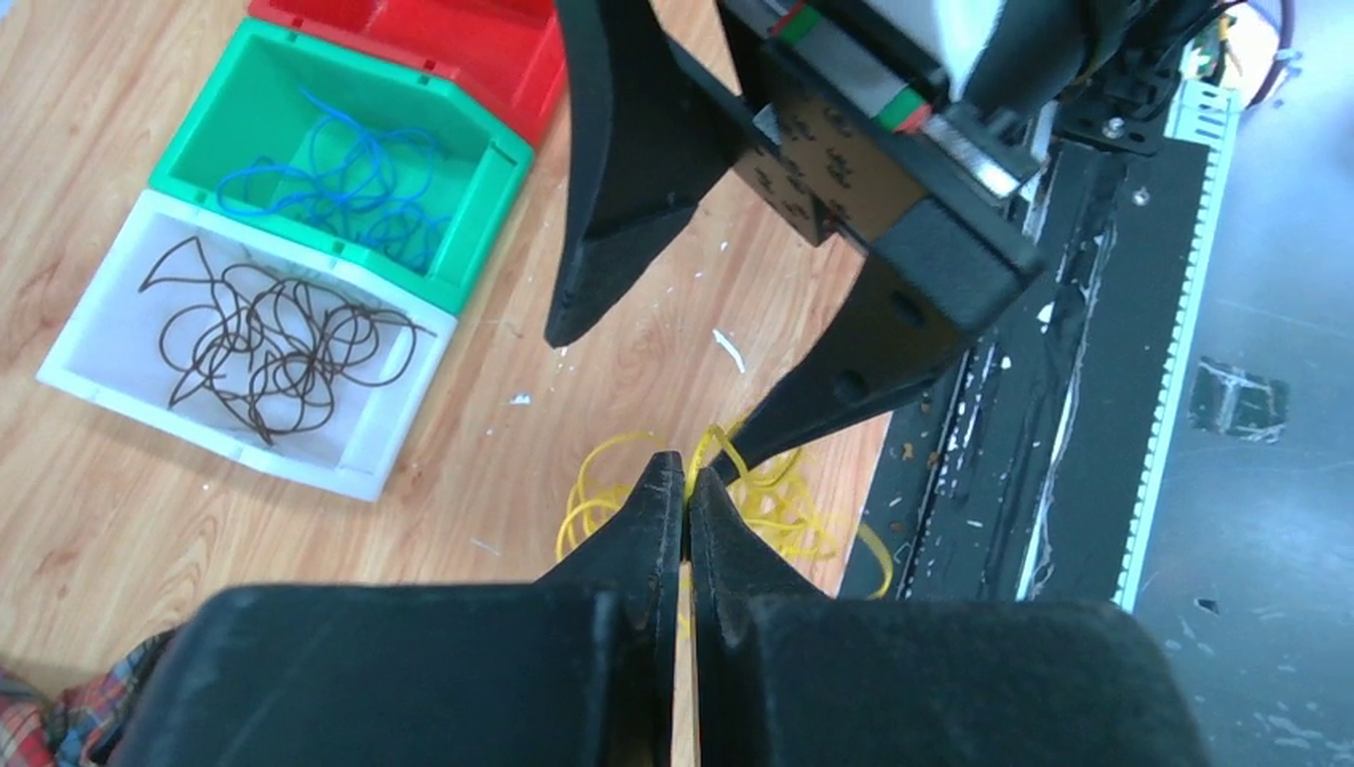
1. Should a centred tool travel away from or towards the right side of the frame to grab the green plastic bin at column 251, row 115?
away from
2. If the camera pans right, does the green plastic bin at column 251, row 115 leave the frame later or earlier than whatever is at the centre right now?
earlier
